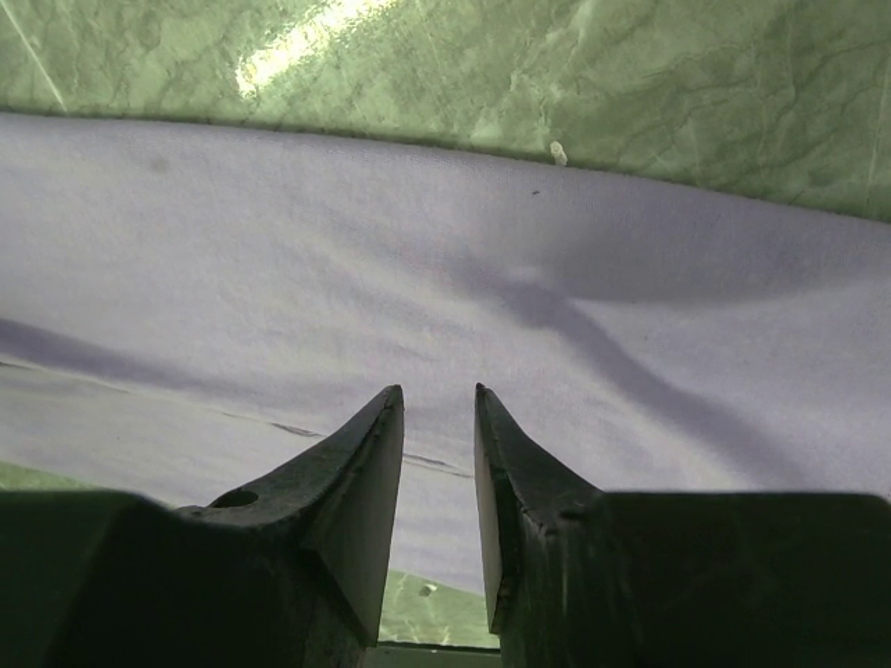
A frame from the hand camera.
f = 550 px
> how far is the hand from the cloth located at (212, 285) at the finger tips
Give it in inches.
4.3 inches
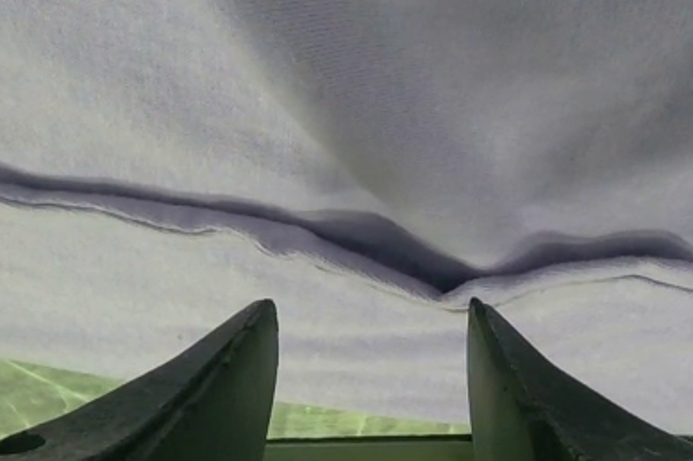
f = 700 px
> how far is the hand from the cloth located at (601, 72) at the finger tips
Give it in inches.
2.7 inches
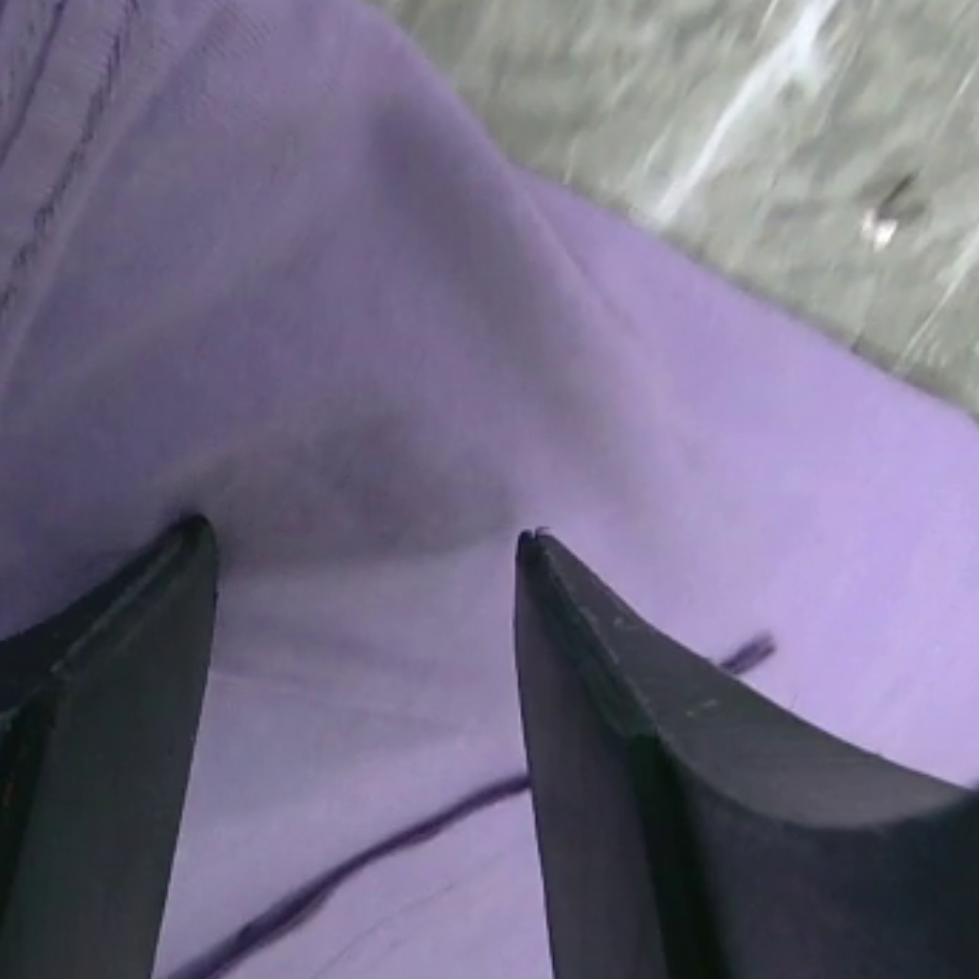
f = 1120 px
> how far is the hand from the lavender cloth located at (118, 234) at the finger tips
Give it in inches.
2.1 inches
